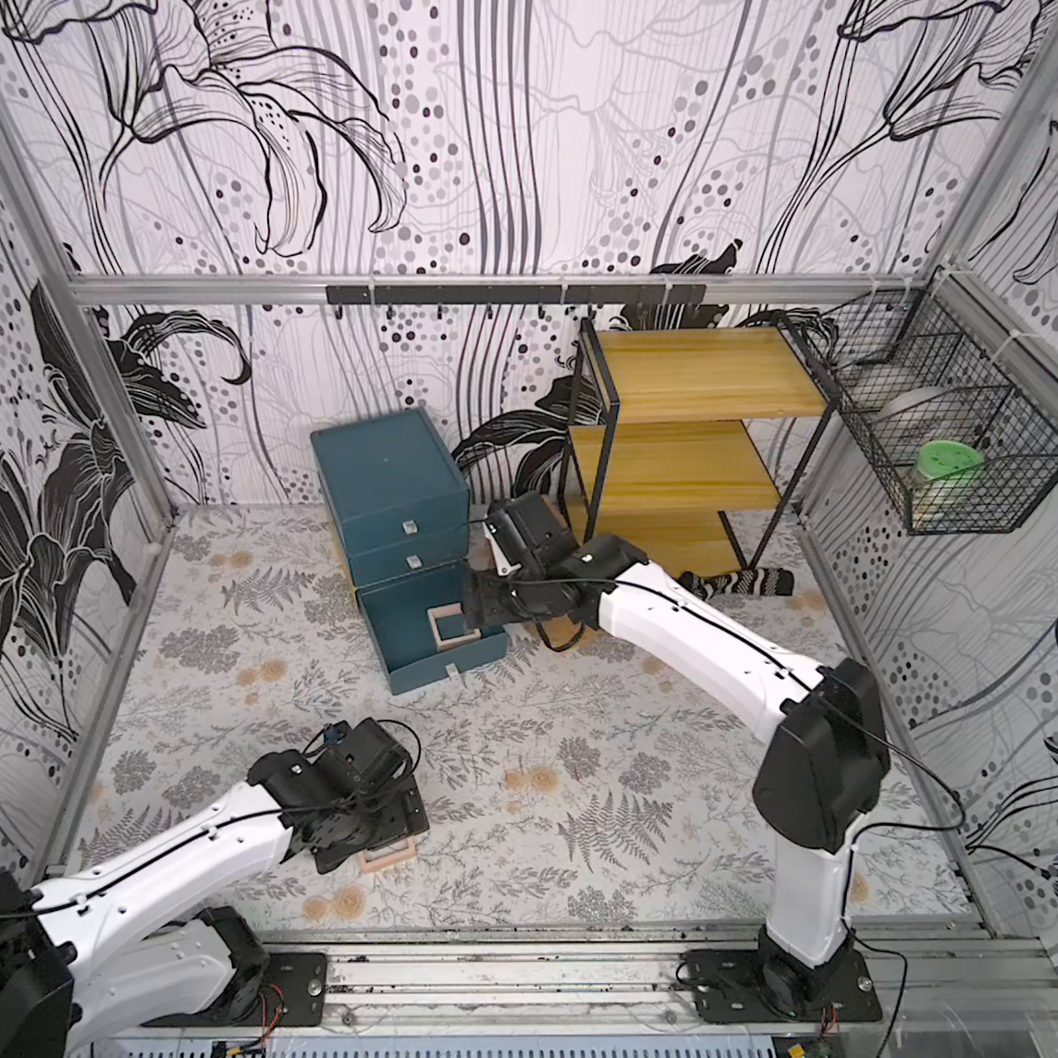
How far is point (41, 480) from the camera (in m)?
0.907
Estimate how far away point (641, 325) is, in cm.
101.0
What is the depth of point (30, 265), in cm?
88.3
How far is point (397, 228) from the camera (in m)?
0.897
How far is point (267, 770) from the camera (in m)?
0.585
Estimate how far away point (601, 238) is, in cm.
91.0
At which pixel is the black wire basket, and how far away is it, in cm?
(959, 414), 80.4 cm
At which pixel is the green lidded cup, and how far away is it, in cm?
(936, 460), 80.6 cm
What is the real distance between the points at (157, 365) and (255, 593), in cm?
38.5
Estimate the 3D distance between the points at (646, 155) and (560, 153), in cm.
10.6
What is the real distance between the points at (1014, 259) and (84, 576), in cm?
131.8
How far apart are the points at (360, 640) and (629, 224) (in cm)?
70.3
